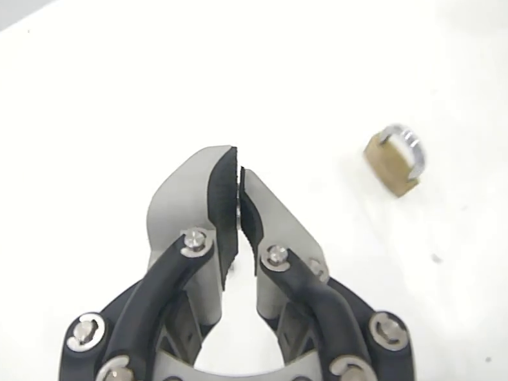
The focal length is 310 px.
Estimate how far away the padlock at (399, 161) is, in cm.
21.8
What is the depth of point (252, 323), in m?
0.219
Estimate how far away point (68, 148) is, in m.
0.293
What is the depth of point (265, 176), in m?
0.254
